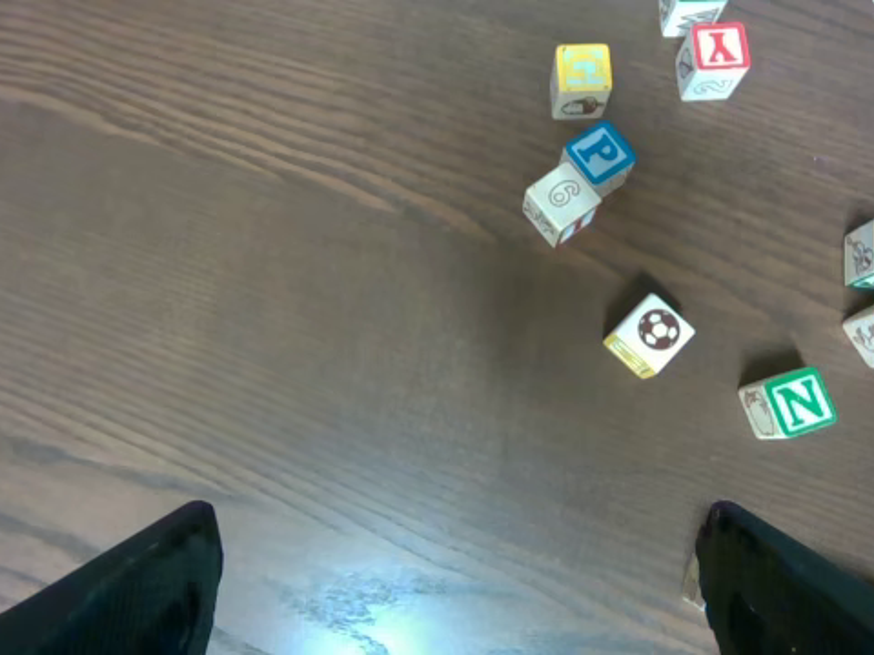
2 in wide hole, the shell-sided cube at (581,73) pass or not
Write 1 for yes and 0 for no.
1

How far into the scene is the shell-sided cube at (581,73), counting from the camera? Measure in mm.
332 mm.

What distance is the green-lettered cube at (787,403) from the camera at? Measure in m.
0.291 m.

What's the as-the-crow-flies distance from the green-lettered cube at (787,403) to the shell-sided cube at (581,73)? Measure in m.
0.207 m.

